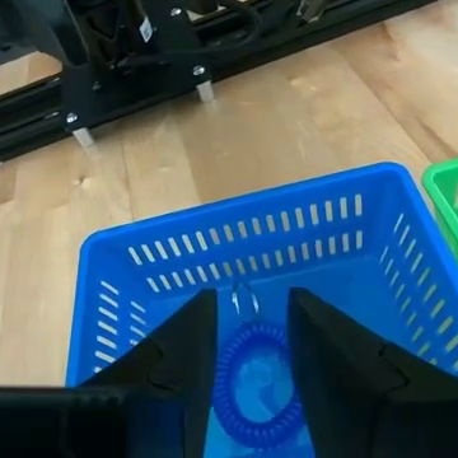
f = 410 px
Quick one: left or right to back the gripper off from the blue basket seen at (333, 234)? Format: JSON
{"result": "left"}
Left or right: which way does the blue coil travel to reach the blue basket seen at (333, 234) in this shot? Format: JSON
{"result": "right"}
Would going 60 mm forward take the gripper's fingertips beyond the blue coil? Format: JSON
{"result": true}
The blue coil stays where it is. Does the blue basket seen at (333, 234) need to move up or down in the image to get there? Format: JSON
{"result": "down"}
